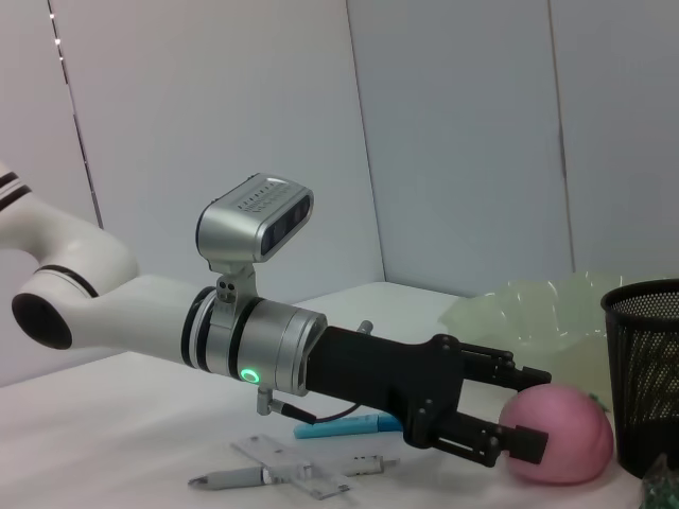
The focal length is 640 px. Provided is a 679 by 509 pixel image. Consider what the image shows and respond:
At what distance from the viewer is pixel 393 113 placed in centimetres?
90.2

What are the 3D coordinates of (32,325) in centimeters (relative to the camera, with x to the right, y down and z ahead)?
(-22.1, 4.9, 45.7)

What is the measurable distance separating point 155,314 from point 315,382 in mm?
117

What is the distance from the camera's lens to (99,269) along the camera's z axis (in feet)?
1.520

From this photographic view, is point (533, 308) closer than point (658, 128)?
No

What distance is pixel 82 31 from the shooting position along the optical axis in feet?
2.584

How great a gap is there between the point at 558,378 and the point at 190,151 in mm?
579

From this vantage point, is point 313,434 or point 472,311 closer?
point 313,434

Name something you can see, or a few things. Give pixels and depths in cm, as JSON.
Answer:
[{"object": "peach", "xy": [568, 435], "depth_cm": 37.9}]

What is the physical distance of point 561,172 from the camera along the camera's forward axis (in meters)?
0.665

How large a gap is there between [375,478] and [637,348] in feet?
0.610

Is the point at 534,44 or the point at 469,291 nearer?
the point at 534,44

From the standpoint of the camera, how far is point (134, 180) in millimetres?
835

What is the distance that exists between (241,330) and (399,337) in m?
0.348

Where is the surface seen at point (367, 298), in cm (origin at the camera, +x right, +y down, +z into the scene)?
(3.0, 6.2, 93.2)

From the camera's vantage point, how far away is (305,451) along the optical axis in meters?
0.488

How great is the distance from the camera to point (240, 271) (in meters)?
0.400

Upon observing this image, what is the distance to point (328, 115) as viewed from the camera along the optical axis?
3.125 feet
